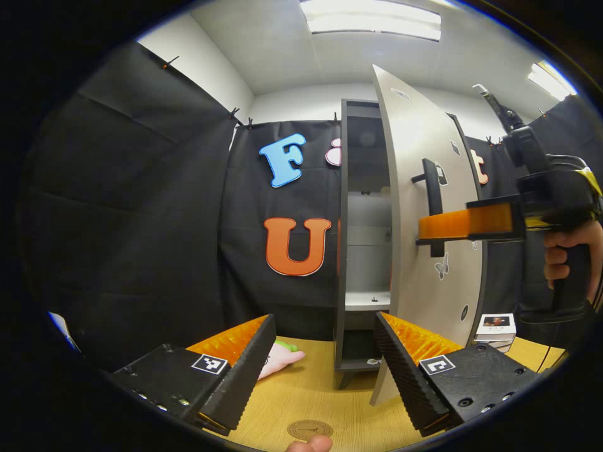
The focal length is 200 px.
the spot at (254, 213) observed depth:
93.4 cm.
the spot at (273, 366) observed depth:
46.7 cm.
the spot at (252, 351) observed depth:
9.5 cm.
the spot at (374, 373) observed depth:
44.4 cm.
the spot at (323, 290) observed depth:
81.0 cm.
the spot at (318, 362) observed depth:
56.3 cm.
